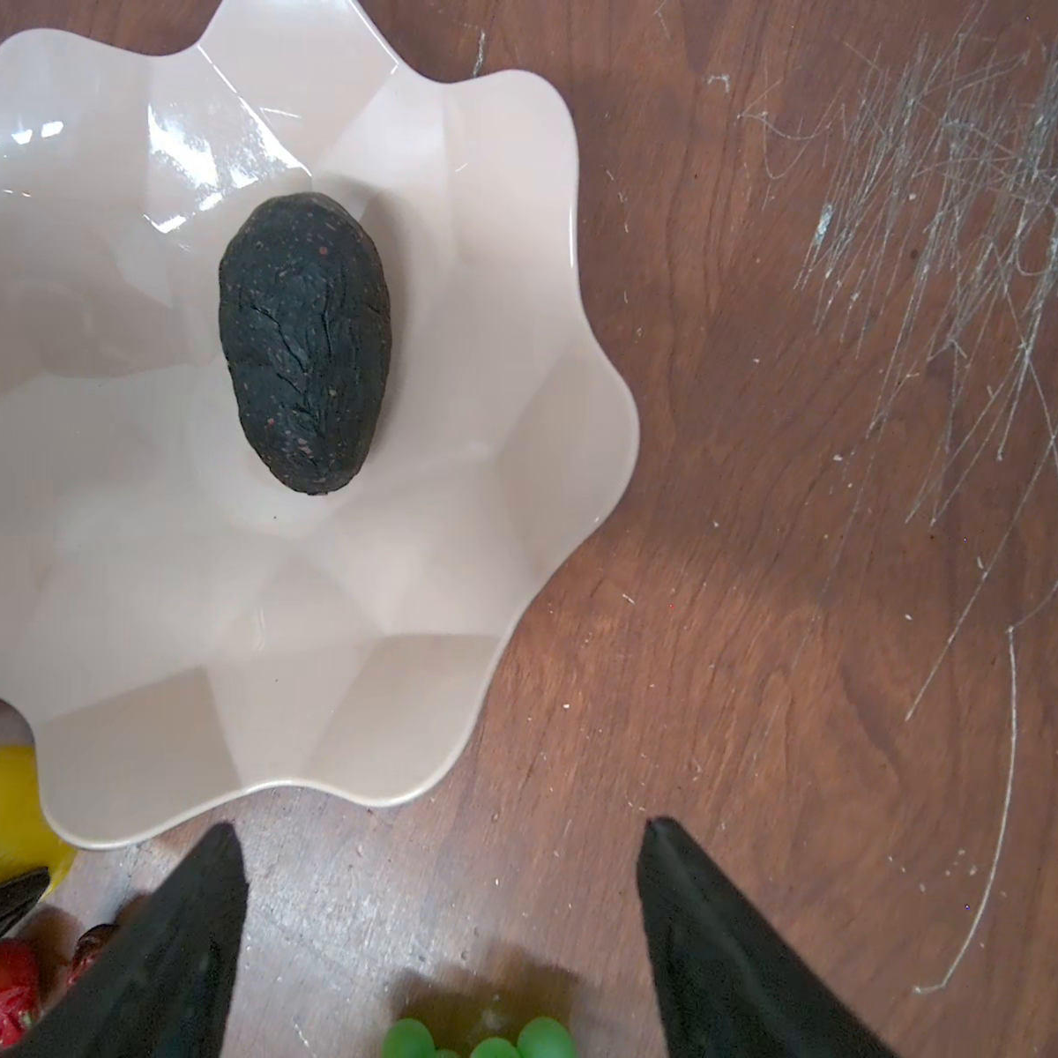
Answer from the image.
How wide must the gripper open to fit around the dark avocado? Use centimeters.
5.3
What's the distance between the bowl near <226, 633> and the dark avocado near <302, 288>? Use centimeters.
11.7
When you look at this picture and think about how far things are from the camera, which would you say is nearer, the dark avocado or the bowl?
dark avocado
